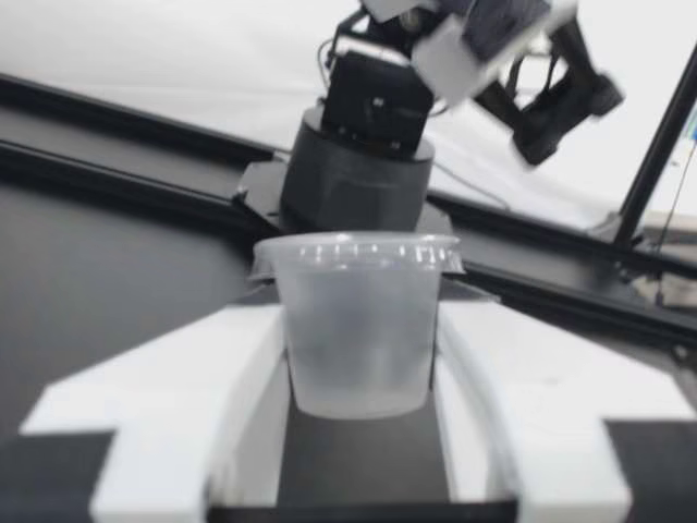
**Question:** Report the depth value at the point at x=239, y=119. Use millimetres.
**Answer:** 850 mm.

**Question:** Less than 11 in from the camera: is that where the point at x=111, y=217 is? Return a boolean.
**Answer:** False

